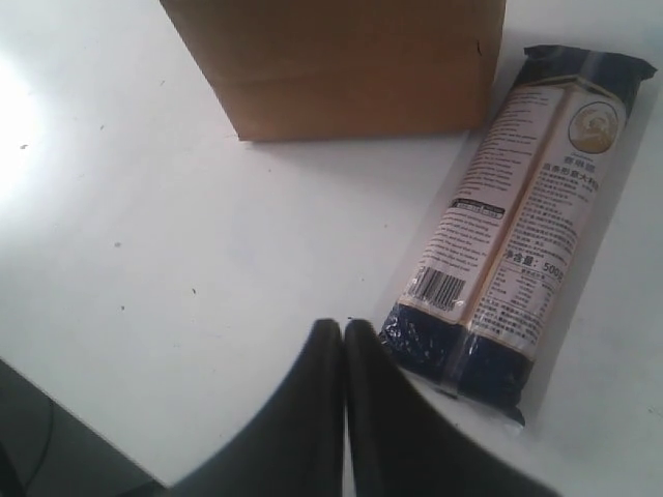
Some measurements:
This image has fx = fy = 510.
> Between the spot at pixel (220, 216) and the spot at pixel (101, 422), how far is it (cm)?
about 16.8 cm
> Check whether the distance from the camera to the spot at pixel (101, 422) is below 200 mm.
no
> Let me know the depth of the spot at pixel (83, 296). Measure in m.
about 0.394 m
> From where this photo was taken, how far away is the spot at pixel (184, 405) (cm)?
about 33.0 cm
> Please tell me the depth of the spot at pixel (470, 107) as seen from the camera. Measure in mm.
about 370 mm
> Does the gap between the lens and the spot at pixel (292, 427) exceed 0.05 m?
yes
